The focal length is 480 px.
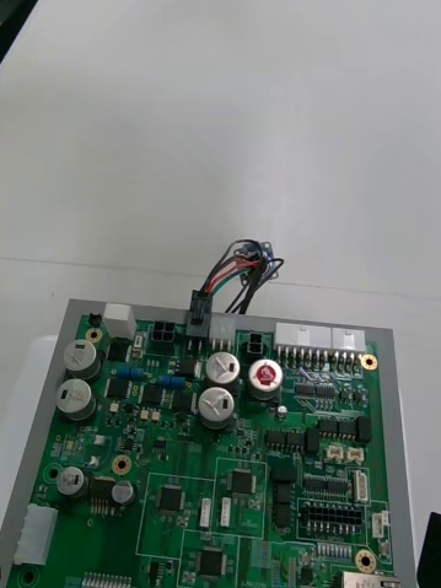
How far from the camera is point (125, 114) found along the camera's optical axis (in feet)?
1.989

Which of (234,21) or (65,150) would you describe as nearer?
(65,150)

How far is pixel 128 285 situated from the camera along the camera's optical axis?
45.9 centimetres

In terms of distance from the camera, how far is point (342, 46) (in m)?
0.706

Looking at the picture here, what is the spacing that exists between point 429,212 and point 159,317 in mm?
369

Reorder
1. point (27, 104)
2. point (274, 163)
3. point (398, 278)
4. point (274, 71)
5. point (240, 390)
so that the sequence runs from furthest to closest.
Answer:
point (274, 71)
point (27, 104)
point (274, 163)
point (398, 278)
point (240, 390)

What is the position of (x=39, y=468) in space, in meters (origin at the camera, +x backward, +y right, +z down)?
(-0.239, -0.090, 0.087)

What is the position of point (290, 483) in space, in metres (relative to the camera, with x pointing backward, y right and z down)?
(-0.237, 0.034, 0.093)

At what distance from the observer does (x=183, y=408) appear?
0.255 m

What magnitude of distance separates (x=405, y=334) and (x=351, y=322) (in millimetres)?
49

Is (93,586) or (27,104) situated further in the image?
(27,104)

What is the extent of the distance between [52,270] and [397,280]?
0.336 metres

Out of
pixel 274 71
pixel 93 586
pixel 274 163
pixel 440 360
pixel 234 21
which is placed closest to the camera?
pixel 93 586

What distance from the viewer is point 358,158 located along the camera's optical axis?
1.863 feet

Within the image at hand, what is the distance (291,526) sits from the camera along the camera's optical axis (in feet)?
0.749

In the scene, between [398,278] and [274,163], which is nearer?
[398,278]

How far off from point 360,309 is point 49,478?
1.023 ft

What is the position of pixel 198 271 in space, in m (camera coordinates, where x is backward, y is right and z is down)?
(-0.470, -0.022, -0.022)

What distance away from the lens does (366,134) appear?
594mm

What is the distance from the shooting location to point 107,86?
0.639 meters

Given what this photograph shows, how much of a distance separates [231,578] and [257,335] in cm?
11.9

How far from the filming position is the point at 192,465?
24.2cm

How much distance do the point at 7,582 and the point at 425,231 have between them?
0.469 metres
